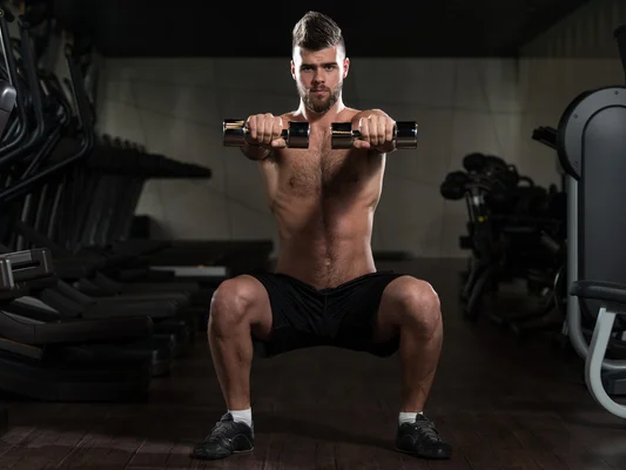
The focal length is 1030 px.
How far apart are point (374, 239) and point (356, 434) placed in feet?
30.1

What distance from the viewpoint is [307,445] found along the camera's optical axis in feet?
9.09

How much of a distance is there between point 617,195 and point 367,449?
1.34m

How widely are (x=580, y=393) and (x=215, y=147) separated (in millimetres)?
8867

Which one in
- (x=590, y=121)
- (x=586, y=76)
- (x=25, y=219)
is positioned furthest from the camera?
(x=586, y=76)

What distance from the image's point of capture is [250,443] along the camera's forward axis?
107 inches

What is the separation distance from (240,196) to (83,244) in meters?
6.73

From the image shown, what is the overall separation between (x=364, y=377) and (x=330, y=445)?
1196mm

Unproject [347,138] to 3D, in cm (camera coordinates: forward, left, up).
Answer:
(247, -8, 23)

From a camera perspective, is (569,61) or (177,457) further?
(569,61)

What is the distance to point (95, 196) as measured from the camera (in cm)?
571

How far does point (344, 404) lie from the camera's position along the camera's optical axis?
11.1 ft

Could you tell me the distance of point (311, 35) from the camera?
2.64 metres

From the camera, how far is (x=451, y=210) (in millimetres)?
12106

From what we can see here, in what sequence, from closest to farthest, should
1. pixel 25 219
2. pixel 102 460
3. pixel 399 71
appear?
pixel 102 460 < pixel 25 219 < pixel 399 71

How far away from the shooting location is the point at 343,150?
2.81 meters

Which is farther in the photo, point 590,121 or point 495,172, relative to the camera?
point 495,172

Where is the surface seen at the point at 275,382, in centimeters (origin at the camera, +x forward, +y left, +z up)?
(385, 14, -55)

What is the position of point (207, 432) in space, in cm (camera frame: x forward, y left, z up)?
(296, 30, -57)

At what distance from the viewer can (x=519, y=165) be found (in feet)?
39.0

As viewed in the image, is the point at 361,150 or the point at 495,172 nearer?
the point at 361,150

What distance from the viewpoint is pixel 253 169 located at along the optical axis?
12.2m

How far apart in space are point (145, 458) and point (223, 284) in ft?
1.60
